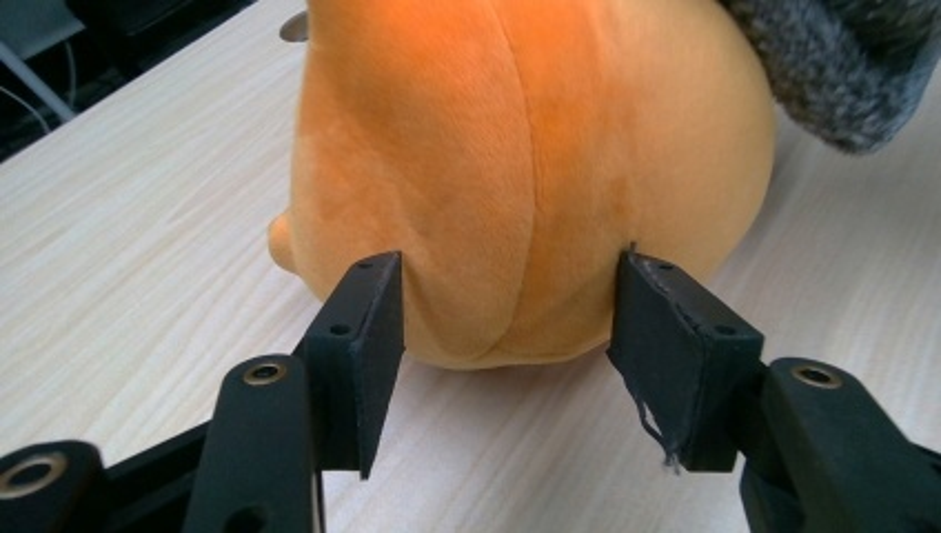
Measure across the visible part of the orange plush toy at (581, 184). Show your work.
Actual span ≈ 12.7 cm
Opposite edges: (291, 184), (769, 184)
Apparent span = 769 - 291 = 478 px
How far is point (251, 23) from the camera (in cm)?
37.2
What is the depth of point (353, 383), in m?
0.071
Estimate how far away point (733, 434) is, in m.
0.073
